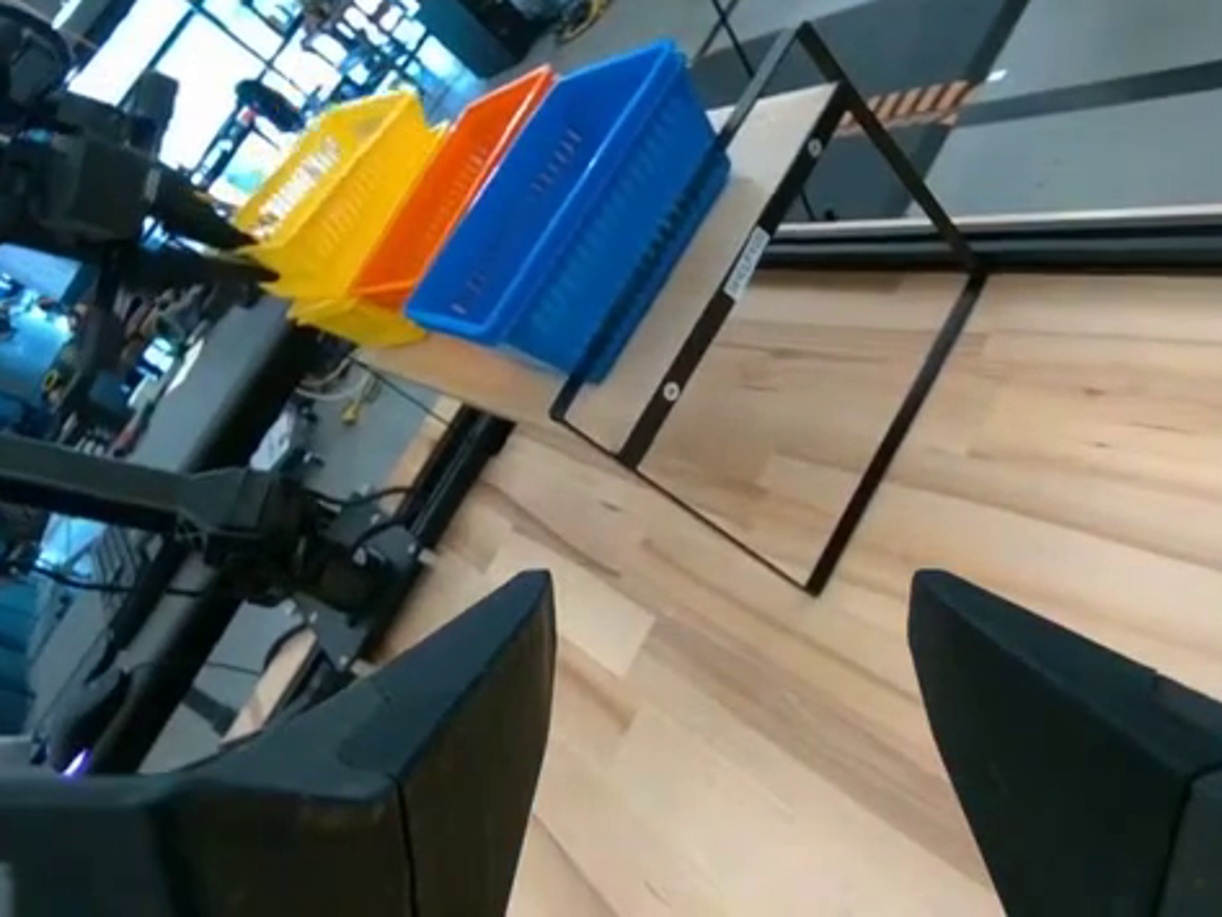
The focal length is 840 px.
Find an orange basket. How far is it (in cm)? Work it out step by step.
Position in the image: (492, 120)
Edge pixels: (371, 301), (521, 78)
Size in the image = √((521 − 371)² + (301 − 78)²) = 269 px
Physical size ≈ 16.0 cm
Distance from the camera = focal length × physical size / size in the image = 840 × 16.0 / 269 = 50.0 cm
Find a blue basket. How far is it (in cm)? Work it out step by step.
Position in the image: (572, 218)
Edge pixels: (501, 346), (686, 69)
Size in the image = √((686 − 501)² + (346 − 69)²) = 333 px
Physical size ≈ 14.4 cm
Distance from the camera = focal length × physical size / size in the image = 840 × 14.4 / 333 = 36.3 cm
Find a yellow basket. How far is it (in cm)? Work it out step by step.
Position in the image: (324, 205)
Edge pixels: (276, 272), (421, 106)
Size in the image = √((421 − 276)² + (272 − 106)²) = 220 px
Physical size ≈ 14.6 cm
Distance from the camera = focal length × physical size / size in the image = 840 × 14.6 / 220 = 55.7 cm
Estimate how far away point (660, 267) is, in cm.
37.2
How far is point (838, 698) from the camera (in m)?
0.392
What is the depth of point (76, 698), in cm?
97.7
